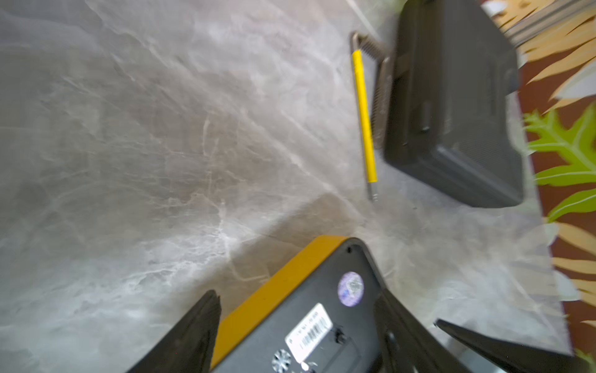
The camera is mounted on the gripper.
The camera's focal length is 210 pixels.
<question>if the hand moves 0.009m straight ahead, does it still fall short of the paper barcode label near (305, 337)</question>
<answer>yes</answer>
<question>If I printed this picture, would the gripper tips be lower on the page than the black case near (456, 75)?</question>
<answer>yes</answer>
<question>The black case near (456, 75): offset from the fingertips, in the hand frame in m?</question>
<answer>0.167 to the right, 0.085 up, 0.179 forward</answer>
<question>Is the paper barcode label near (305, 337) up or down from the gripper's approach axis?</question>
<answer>down</answer>
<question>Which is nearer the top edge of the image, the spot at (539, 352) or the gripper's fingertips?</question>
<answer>the gripper's fingertips</answer>
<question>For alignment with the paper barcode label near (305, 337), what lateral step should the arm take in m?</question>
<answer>0.006 to the right</answer>
